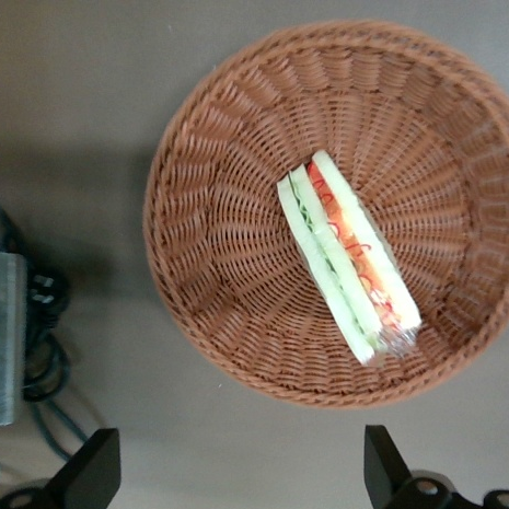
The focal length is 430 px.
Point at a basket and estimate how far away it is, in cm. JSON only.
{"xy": [420, 130], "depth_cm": 32.5}
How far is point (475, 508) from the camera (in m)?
0.104
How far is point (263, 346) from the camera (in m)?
0.378
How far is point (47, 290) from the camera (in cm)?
37.0
